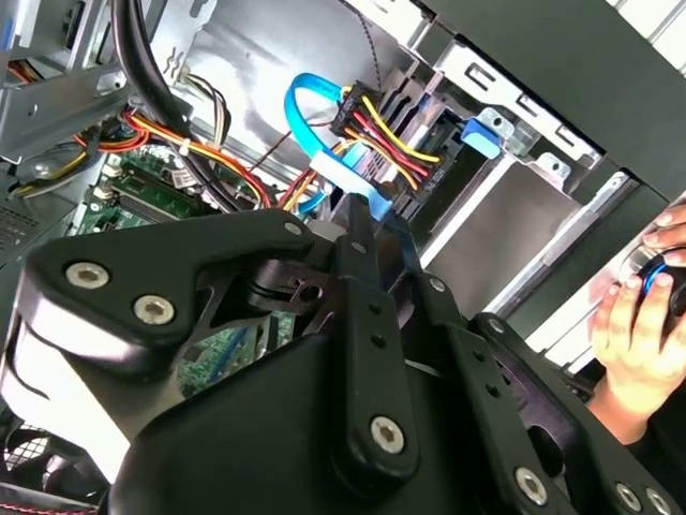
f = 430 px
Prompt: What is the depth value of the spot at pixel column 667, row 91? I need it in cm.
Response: Around 15.7 cm

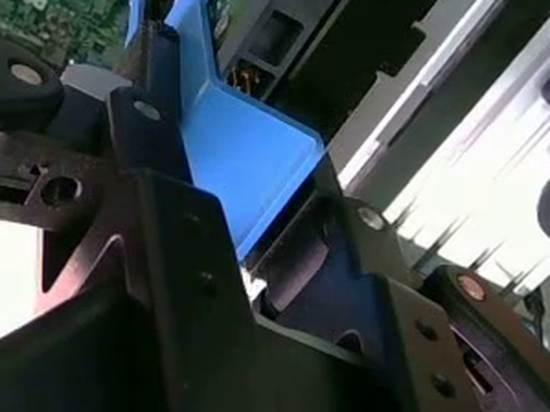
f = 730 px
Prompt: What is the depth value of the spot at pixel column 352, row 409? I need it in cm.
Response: Around 9.0 cm

